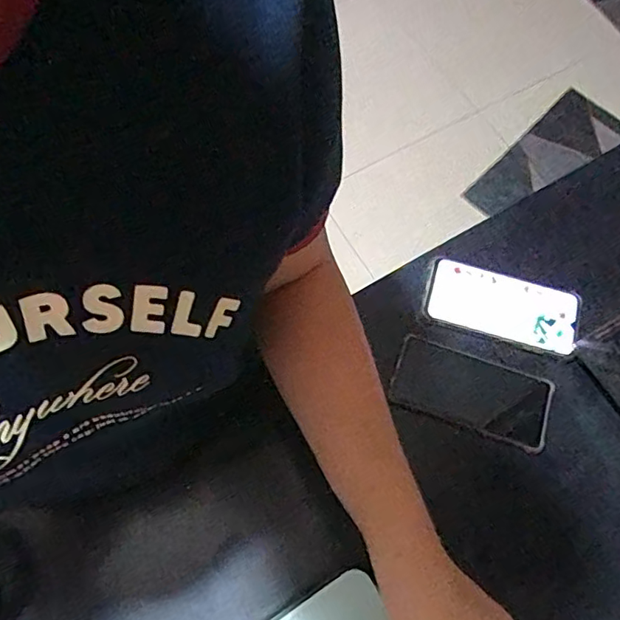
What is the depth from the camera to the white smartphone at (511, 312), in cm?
59.1
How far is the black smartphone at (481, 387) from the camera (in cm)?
56.1
